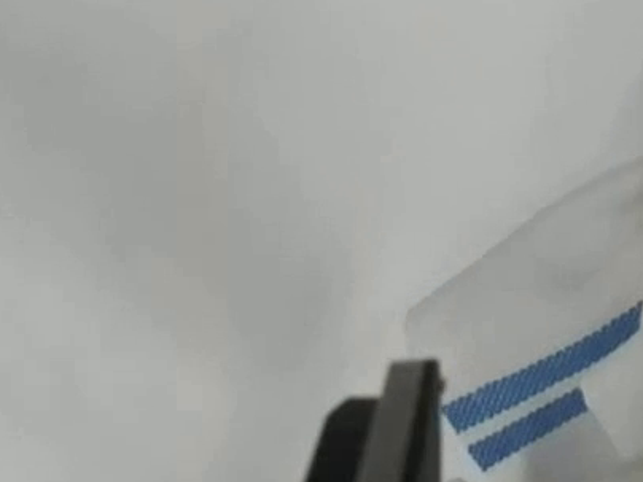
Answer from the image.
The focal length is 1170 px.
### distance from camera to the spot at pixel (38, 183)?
40.1 cm

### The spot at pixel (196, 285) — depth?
38.5 cm

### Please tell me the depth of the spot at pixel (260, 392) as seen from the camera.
38.0 cm

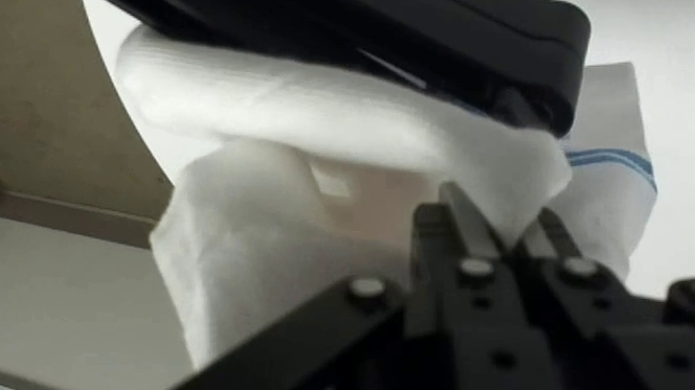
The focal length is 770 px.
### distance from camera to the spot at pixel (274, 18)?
24.3 cm

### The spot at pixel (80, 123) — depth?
209.9 cm

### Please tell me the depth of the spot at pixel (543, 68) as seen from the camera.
23.9 cm

